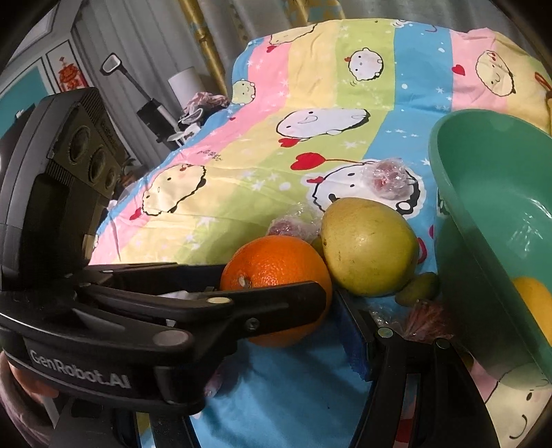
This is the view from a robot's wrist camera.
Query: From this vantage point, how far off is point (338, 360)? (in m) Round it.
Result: 0.10 meters
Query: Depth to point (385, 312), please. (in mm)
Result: 107 millimeters
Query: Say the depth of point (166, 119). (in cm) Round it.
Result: 105 centimeters
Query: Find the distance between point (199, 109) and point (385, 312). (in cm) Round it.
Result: 72 centimeters
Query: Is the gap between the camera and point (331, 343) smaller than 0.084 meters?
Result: No
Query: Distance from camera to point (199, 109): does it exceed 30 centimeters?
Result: Yes
